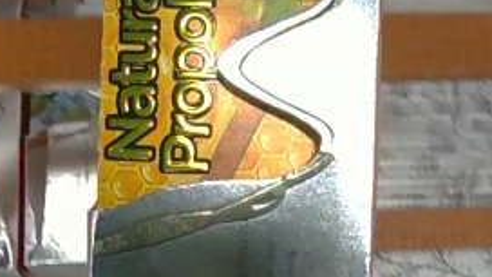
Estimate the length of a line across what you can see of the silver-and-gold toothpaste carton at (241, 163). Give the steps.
Real span: about 4.5 cm
Edges: (101, 159), (374, 167)
Apparent span = sqrt((374 - 101)^2 + (167 - 159)^2) = 273 px
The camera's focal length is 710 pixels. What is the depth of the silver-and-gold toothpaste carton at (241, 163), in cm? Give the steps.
Depth = focal length * real span / apparent span = 710 * 4.5 / 273 = 11.7 cm
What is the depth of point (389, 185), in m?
0.369
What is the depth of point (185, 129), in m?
0.117
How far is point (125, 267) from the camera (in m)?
0.116
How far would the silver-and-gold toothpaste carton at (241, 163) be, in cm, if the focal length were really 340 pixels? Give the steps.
Depth = focal length * real span / apparent span = 340 * 4.5 / 273 = 5.6 cm
